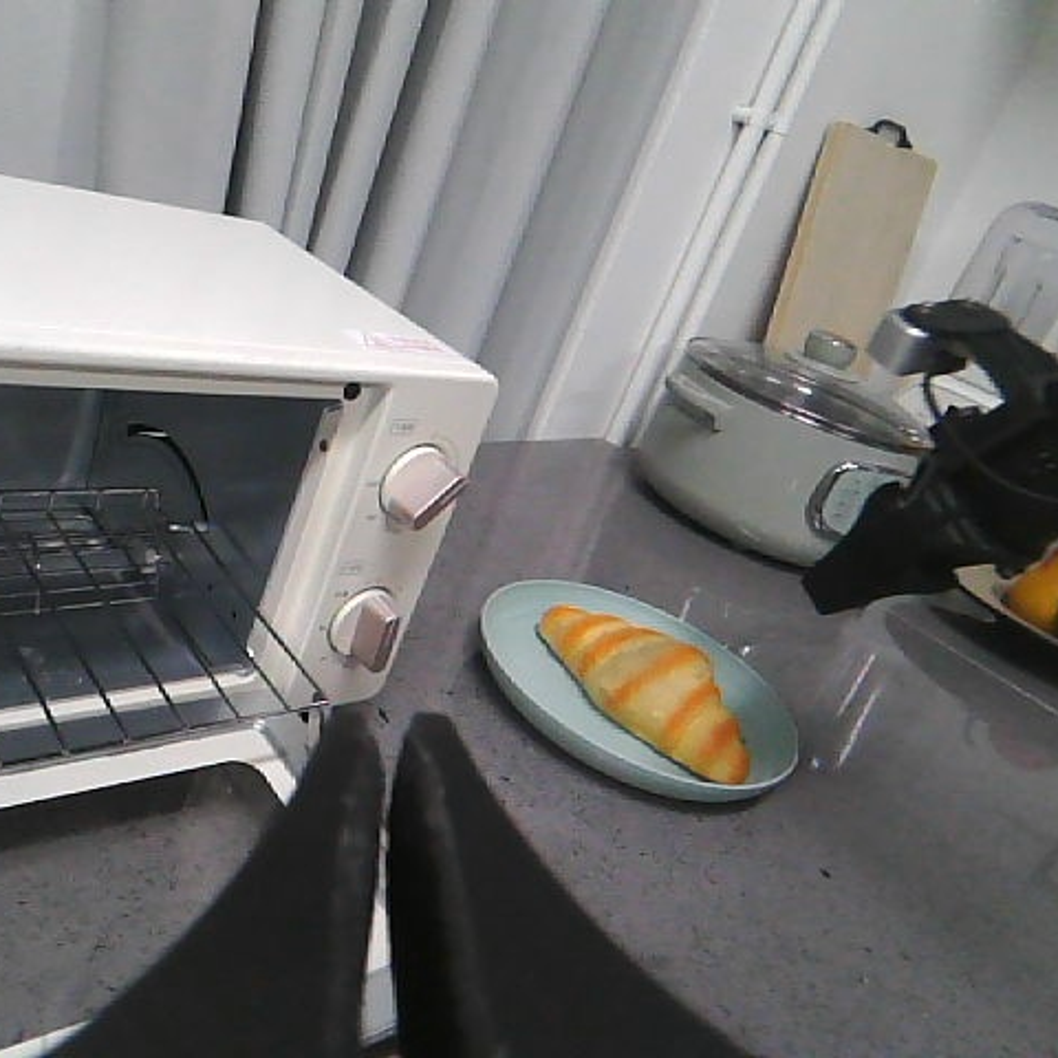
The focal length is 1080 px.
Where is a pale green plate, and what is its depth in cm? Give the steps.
Position in the image: (541, 688)
Edges: (481, 616), (789, 769)
Size in pixels = √((789 - 481)² + (769 - 616)²) = 344 px
True size ≈ 19.4 cm
Distance = focal length × true size / size in pixels = 1080 × 19.4 / 344 = 60.9 cm
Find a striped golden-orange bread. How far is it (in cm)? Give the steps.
Position in the image: (653, 682)
Edges: (545, 613), (741, 740)
Size in pixels = √((741 - 545)² + (740 - 613)²) = 234 px
True size ≈ 13.6 cm
Distance = focal length × true size / size in pixels = 1080 × 13.6 / 234 = 62.8 cm
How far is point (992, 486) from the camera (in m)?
0.46
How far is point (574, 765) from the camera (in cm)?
57.8
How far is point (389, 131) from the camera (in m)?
0.81
